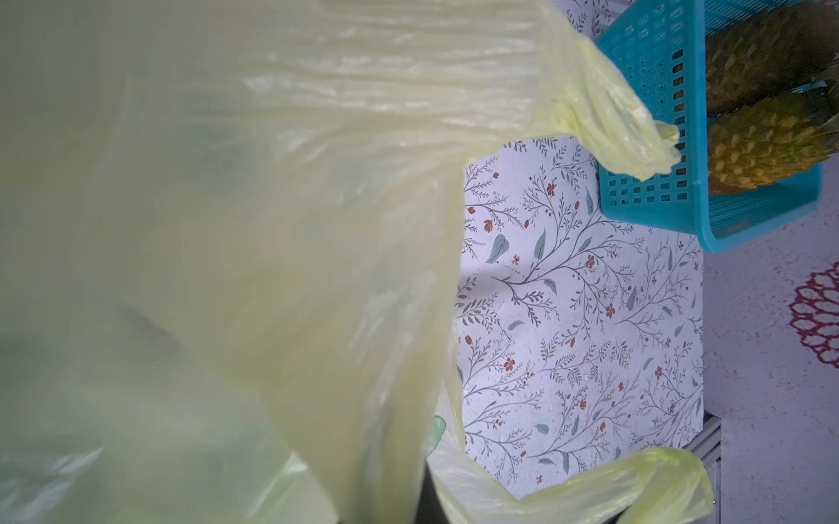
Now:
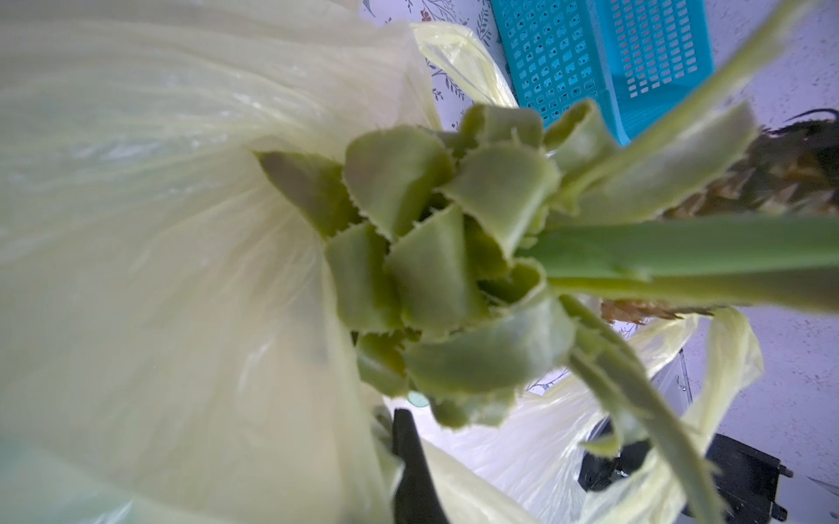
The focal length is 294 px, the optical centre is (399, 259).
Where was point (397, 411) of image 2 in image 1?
moved
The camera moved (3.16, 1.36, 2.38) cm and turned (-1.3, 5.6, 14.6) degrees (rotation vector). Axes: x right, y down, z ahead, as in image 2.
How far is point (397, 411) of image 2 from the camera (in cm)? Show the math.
Match in image 1: it moved, so can't triangulate
Estimated depth ≈ 9.0 cm
